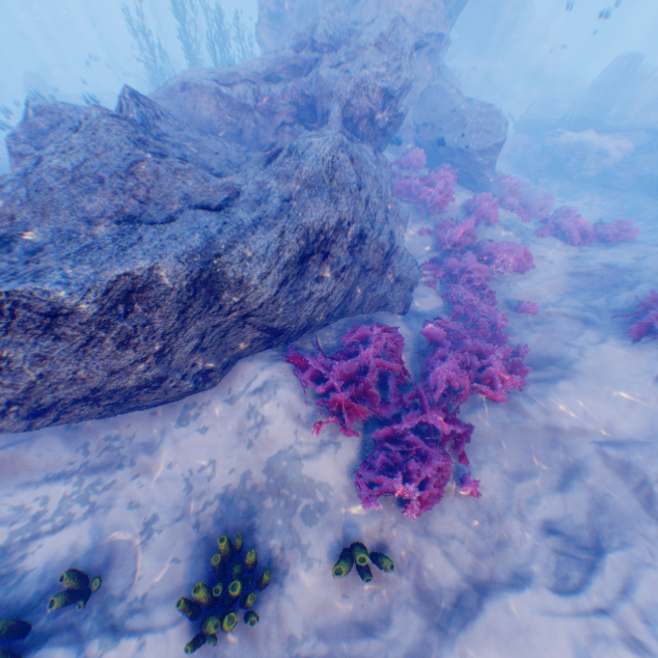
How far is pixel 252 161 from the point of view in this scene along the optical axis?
6125 millimetres

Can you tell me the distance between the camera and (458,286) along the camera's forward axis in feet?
27.4

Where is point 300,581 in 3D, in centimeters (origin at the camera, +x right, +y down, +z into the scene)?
(-36, 315, 414)

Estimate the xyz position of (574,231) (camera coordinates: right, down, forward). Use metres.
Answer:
(7.61, -3.01, 10.26)

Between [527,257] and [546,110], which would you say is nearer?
[527,257]

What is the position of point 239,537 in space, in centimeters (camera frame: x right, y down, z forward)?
(-112, 260, 415)

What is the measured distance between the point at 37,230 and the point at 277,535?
4998mm

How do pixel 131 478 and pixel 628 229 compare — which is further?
pixel 628 229

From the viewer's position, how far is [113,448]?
5328 millimetres

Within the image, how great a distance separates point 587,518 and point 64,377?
25.3ft

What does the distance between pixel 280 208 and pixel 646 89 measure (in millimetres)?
30256

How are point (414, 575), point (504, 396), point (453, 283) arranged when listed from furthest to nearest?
point (453, 283) > point (504, 396) > point (414, 575)

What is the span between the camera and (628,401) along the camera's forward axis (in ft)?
20.2

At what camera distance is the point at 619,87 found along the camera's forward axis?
20.9 metres

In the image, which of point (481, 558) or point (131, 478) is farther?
point (131, 478)

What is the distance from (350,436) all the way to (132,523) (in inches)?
126

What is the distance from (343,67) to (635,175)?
17.3 metres

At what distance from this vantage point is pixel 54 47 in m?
53.4

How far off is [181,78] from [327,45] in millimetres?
4661

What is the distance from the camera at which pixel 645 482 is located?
5359 mm

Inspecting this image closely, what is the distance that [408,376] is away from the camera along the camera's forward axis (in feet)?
20.0

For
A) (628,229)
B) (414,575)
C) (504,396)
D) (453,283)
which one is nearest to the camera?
(414,575)

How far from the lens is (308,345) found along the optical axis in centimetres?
605
